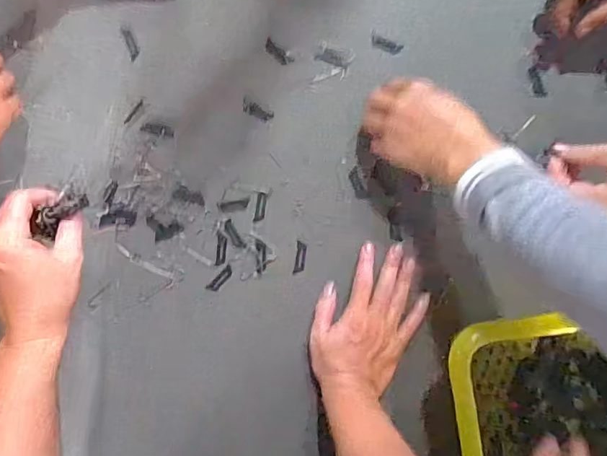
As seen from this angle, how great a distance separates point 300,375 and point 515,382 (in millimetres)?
228

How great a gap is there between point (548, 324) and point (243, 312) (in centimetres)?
28.3

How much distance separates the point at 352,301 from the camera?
20.51 inches

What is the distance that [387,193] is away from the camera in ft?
1.766

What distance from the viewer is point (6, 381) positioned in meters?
0.341

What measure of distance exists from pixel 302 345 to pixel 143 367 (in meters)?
0.171

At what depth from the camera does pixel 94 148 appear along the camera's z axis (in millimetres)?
516

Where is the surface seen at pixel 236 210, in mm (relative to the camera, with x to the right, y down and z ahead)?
(-73, -19, 534)

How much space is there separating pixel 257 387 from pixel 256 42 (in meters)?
0.362

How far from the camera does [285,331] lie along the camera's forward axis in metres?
0.537

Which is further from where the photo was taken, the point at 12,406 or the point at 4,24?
the point at 4,24

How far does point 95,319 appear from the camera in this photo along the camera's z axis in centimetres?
52.3

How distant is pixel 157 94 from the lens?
518 millimetres

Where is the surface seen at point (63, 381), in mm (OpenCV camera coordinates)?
(-257, 163, 522)

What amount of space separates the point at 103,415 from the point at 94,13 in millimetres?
429

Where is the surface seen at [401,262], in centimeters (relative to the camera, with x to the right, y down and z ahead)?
(10.0, 3.6, 53.5)

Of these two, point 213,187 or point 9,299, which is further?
point 213,187

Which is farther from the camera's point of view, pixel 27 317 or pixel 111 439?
pixel 111 439

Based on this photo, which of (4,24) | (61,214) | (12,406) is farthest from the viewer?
(4,24)

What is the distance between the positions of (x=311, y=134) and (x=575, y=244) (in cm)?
27.6

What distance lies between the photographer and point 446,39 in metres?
0.541

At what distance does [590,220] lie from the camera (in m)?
0.345

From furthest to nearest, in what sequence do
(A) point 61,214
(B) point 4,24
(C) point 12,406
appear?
(B) point 4,24 > (A) point 61,214 > (C) point 12,406
